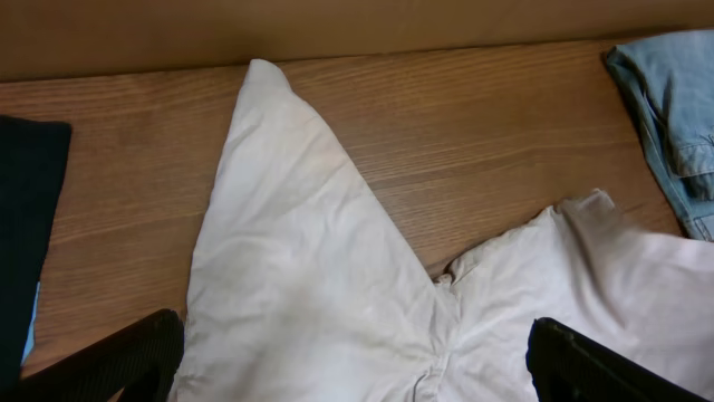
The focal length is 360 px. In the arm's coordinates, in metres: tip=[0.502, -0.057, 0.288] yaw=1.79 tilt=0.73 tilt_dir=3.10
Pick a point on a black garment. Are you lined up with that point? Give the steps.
Black garment: pixel (34, 141)
Where the gripper would land if lowered straight down: (292, 301)
Gap right in the image ≈ -0.254 m
Gap up in the image ≈ 0.148 m
Image right, in the arm's axes = (cos(yaw), sin(yaw)) = (cos(1.79), sin(1.79)) = (-0.217, 0.976)
Image up, in the arm's axes = (-sin(yaw), cos(yaw)) = (-0.976, -0.217)
Move = gap right · image right + gap up · image up = -0.254 · (-0.217, 0.976) + 0.148 · (-0.976, -0.217) = (-0.089, -0.280) m
Target = tip + move = (0.502, -0.057) + (-0.089, -0.280) = (0.413, -0.337) m
Length of the move = √((-0.089)² + (-0.280)²) = 0.294 m
Lined up (within 0.02 m)? 0.294 ≥ 0.02, so no
